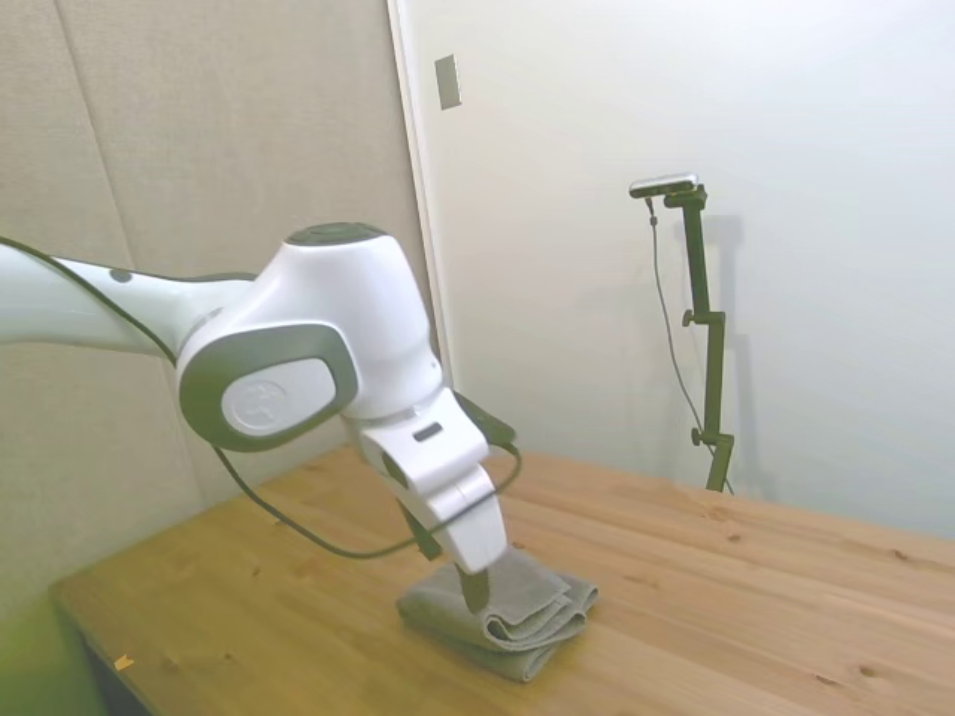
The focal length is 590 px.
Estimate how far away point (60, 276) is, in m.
0.399
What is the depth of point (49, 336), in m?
0.406
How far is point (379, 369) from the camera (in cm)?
41.9
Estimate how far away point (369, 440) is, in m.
0.442
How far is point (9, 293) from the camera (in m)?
0.373
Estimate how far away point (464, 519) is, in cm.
42.7
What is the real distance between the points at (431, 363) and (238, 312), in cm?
14.5
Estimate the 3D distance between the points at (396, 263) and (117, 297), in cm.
20.5
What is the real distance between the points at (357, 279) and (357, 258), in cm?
1.4
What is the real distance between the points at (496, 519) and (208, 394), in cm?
22.2
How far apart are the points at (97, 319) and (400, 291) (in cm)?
21.9
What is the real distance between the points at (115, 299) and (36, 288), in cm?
4.6
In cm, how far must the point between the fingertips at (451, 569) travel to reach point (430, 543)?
4.0
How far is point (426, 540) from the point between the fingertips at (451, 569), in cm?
4.2
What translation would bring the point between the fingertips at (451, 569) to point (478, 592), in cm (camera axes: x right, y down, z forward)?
2.6, 0.7, -4.1
